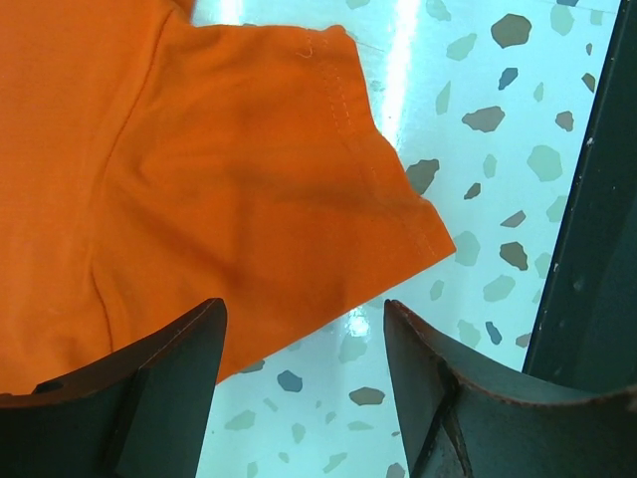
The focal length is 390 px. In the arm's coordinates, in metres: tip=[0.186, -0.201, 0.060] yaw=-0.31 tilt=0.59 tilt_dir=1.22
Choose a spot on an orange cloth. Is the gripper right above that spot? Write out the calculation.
Orange cloth: pixel (186, 164)
Going straight down, the gripper lands at: (305, 263)
Error right in the image ~ -0.055 m
Error up in the image ~ 0.051 m
Image right, in the arm's axes = (cos(yaw), sin(yaw)) = (cos(-0.31), sin(-0.31)) = (0.952, -0.305)
Image up, in the arm's axes = (-sin(yaw), cos(yaw)) = (0.305, 0.952)
Move = error right * image right + error up * image up = -0.055 * (0.952, -0.305) + 0.051 * (0.305, 0.952) = (-0.037, 0.065) m
New position = tip + move = (0.186, -0.201) + (-0.037, 0.065) = (0.149, -0.136) m
Distance to move = sqrt((-0.037)**2 + 0.065**2) = 0.075 m
Lined up (within 0.02 m)? 0.075 >= 0.02, so no
